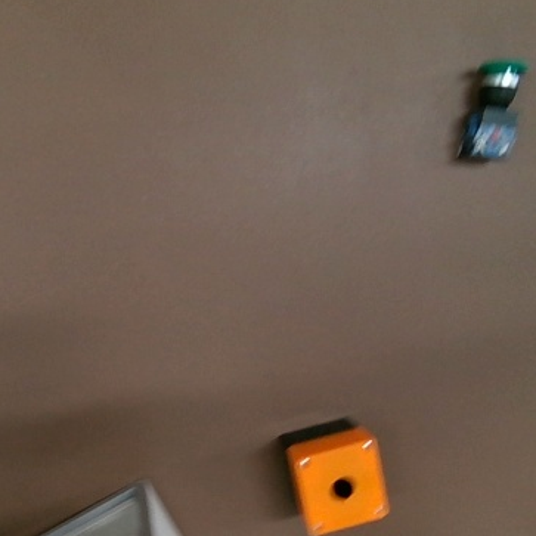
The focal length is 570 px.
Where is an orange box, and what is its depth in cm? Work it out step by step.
Location: (332, 458)
Endpoints: (324, 424), (351, 526)
Size in pixels = sqrt((351 - 324)^2 + (526 - 424)^2) = 106 px
Real size: about 9.7 cm
Depth = focal length * real size / size in pixels = 570 * 9.7 / 106 = 52.2 cm
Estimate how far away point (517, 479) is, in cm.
59.2
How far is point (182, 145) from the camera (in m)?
0.492
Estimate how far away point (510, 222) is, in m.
0.532
